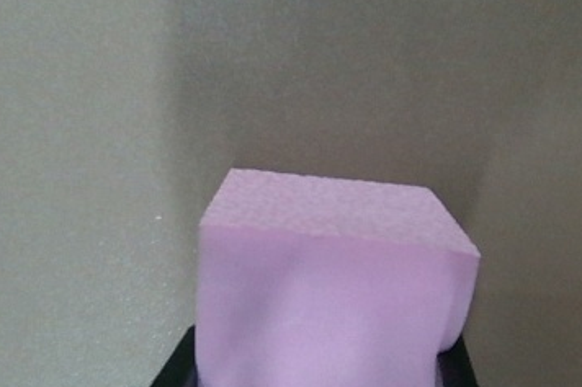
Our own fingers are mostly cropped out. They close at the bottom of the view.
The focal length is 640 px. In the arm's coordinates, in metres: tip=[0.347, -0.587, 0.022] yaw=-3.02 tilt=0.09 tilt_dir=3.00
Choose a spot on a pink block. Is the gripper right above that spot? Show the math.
Pink block: pixel (327, 315)
Where the gripper would land: (323, 380)
Offset right in the picture ≈ 0.002 m
Offset up in the picture ≈ 0.029 m
Picture right, in the arm's axes = (cos(yaw), sin(yaw)) = (cos(-3.02), sin(-3.02)) = (-0.993, -0.121)
Picture up, in the arm's axes = (-sin(yaw), cos(yaw)) = (0.121, -0.993)
Move = offset right × picture right + offset up × picture up = 0.002 × (-0.993, -0.121) + 0.029 × (0.121, -0.993) = (0.002, -0.029) m
Goal = tip + move = (0.347, -0.587) + (0.002, -0.029) = (0.349, -0.616) m
Length of the move = √(0.002² + (-0.029)²) = 0.029 m
Lined up (within 0.02 m)? 0.029 ≥ 0.02, so no
